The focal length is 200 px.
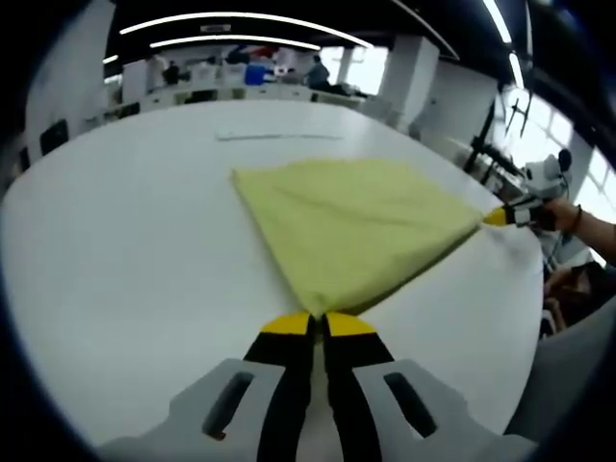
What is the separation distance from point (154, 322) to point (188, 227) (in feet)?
0.311

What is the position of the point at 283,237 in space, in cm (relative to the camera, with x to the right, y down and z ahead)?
(-2.7, 0.9, 16.5)

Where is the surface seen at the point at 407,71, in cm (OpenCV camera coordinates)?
(190.8, -321.2, 303.8)

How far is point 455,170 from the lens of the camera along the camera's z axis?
0.540 metres

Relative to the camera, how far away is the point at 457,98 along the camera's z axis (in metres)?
3.002

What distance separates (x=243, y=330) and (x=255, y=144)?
31.7cm

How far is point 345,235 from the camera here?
0.578ft

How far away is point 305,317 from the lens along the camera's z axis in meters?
0.102

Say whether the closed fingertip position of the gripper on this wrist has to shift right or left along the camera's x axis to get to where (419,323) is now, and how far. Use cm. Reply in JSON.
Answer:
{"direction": "right", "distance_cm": 8.3}

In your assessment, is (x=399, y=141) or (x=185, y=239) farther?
(x=399, y=141)

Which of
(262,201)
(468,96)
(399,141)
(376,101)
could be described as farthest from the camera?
(468,96)

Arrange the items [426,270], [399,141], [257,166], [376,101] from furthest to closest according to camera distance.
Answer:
[376,101] → [399,141] → [257,166] → [426,270]

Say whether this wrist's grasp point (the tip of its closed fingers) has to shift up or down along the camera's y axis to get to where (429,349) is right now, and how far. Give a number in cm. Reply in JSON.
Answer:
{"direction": "down", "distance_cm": 4.2}

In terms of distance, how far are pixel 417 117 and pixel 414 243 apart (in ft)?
15.243

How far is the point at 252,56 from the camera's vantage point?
4.105 metres

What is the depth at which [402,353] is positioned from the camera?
11.1 cm

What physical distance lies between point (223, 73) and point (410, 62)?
3675mm

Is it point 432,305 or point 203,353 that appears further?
point 432,305

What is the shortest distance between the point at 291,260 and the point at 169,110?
0.862 m

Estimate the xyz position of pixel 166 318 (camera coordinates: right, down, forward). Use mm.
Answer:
(-99, 61, 98)

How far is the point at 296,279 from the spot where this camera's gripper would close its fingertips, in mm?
20

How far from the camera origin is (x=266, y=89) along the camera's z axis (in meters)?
1.811

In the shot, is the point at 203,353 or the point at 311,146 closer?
the point at 203,353

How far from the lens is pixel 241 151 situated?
0.304 m

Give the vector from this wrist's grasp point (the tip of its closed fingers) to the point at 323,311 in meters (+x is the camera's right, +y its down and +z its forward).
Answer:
(0.007, 0.001, -0.009)

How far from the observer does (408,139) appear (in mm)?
716

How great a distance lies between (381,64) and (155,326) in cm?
572.4
